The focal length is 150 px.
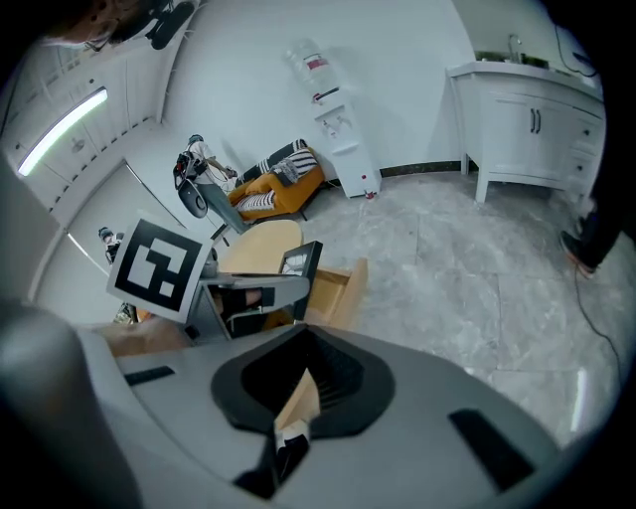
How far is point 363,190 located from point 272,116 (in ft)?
3.99

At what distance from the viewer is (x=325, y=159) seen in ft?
4.61

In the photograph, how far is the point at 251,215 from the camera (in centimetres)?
166.2

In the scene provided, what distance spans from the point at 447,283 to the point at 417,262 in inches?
6.72

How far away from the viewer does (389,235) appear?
83.4 cm

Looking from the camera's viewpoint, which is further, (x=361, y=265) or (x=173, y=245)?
(x=361, y=265)

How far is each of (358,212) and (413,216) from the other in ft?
1.36

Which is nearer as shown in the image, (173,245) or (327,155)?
(173,245)

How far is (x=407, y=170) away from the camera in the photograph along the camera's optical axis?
110.7 centimetres

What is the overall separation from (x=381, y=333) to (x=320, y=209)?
1189 mm

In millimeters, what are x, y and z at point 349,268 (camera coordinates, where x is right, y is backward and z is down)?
(210, -822, 80)

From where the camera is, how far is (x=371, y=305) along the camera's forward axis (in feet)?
2.08

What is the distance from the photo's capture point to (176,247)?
83mm

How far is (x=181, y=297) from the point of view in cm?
8.2

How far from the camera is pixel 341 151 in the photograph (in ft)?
3.24

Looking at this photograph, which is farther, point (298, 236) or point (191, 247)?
point (298, 236)

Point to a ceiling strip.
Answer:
(60, 129)

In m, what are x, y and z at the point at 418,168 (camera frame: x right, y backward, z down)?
(0.930, -1.040, -0.748)
